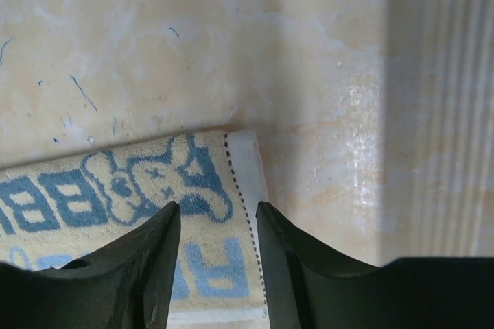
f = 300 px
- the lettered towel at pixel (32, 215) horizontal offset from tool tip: Left: 13.3 cm.
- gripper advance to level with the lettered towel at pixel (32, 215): 2.7 cm.
